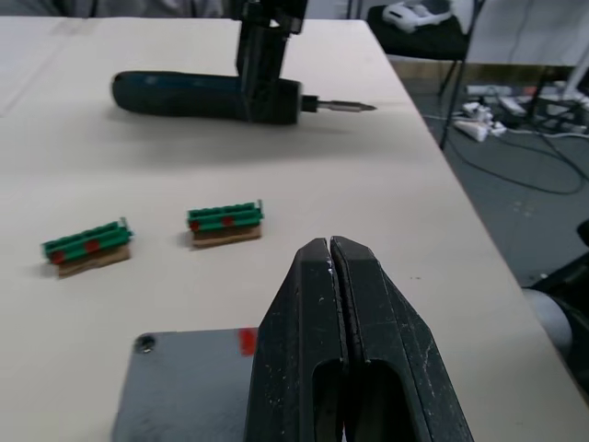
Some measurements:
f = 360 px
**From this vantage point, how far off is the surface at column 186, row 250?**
22.3 cm.

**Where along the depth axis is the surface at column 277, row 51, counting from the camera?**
24.4 cm.

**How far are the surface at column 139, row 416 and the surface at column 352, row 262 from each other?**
8.8 cm.

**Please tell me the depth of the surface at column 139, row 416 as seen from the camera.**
11.3 cm.

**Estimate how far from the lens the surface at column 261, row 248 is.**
22.4 cm.

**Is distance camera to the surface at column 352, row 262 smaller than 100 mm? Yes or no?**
Yes.

